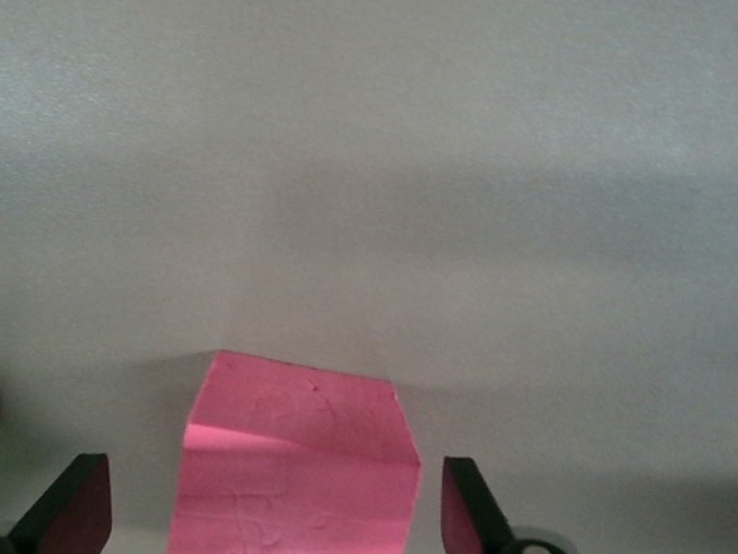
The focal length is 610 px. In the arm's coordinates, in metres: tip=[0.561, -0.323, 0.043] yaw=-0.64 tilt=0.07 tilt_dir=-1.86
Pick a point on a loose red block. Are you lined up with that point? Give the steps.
Loose red block: at (295, 512)
Where the gripper would land: (275, 495)
Offset right in the image ≈ 0.005 m
Offset up in the image ≈ 0.001 m
Image right, in the arm's axes = (cos(yaw), sin(yaw)) = (cos(-0.64), sin(-0.64)) = (0.802, -0.597)
Image up, in the arm's axes = (-sin(yaw), cos(yaw)) = (0.597, 0.802)
Move = offset right × image right + offset up × image up = 0.005 × (0.802, -0.597) + 0.001 × (0.597, 0.802) = (0.005, -0.002) m
New position = tip + move = (0.561, -0.323) + (0.005, -0.002) = (0.566, -0.325) m
Length of the move = √(0.005² + (-0.002)²) = 0.005 m
Lined up (within 0.02 m)? 0.005 < 0.02, so yes
